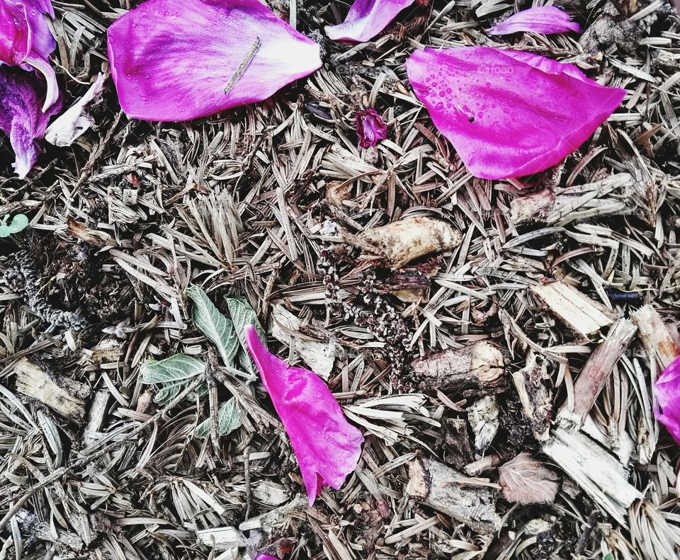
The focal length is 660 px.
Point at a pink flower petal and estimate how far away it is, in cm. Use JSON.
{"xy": [508, 106], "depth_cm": 19.7}
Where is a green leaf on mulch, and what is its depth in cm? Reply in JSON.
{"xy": [213, 324], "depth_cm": 20.4}
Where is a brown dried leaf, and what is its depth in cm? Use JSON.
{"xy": [528, 481], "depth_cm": 19.3}
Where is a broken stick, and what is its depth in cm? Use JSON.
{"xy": [452, 495], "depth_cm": 19.7}
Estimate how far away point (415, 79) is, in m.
0.204
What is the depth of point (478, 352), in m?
0.195
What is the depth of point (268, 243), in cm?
20.8
